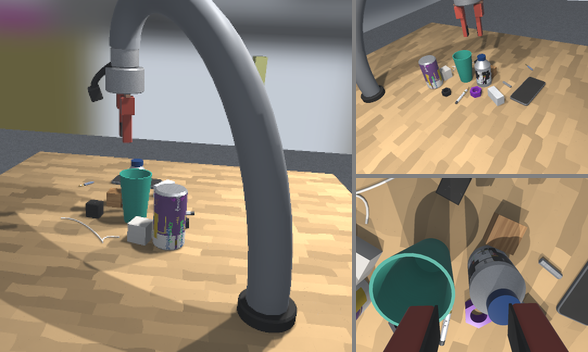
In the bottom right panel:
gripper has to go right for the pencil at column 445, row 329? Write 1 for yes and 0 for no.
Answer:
0
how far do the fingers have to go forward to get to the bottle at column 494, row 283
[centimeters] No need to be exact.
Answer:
The bottle at column 494, row 283: 8 centimeters.
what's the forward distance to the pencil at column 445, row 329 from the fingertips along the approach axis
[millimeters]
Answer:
Roughly 174 millimeters ahead of the tips.
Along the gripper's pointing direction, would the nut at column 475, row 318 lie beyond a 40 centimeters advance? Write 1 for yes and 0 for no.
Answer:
0
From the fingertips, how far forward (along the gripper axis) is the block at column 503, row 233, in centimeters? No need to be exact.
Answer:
15 centimeters forward.
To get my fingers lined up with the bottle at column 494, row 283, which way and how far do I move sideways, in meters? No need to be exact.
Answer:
0.02 meters right to line up with the bottle at column 494, row 283.
